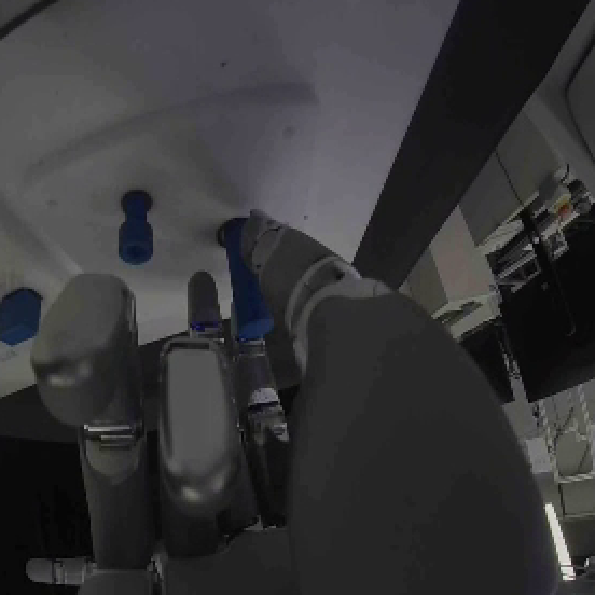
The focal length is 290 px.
> I want the one farther from the camera, point 436,115 or point 386,205. Format: JSON
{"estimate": "point 386,205"}
> I want the one farther from the camera, point 531,302 or point 438,52. Format: JSON
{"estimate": "point 531,302"}
> I want the one farther from the camera, point 190,251 or point 563,274. Format: JSON
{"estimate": "point 563,274"}
> the depth at point 268,154? Answer in cm. No need to be exact. Format: JSON
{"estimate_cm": 11}
> What's the distance between point 268,154 and point 438,52? Answer in cm. No need to be exact. Format: JSON
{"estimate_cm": 8}
